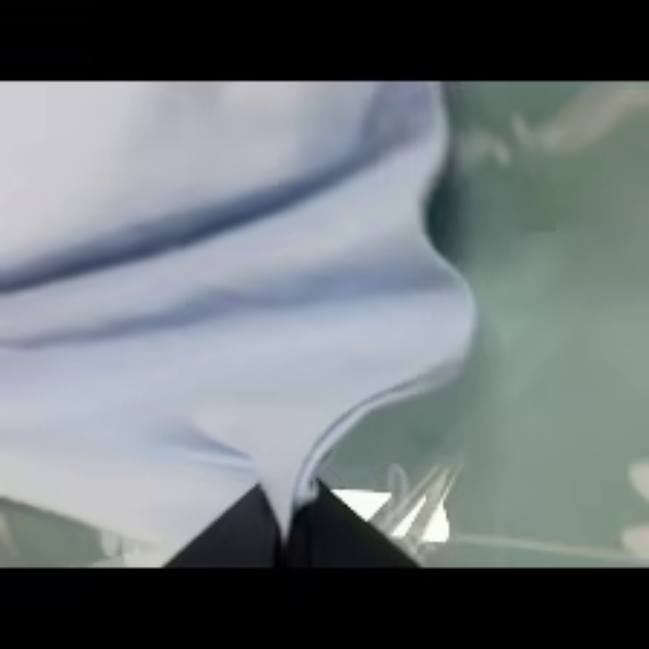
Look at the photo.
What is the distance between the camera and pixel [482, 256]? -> 19.4 cm
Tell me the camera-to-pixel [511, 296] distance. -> 19.4 cm
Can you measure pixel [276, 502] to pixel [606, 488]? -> 10.3 cm
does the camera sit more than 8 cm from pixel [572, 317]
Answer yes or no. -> yes
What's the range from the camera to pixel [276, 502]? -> 16.9 cm
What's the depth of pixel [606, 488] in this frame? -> 19.9 cm
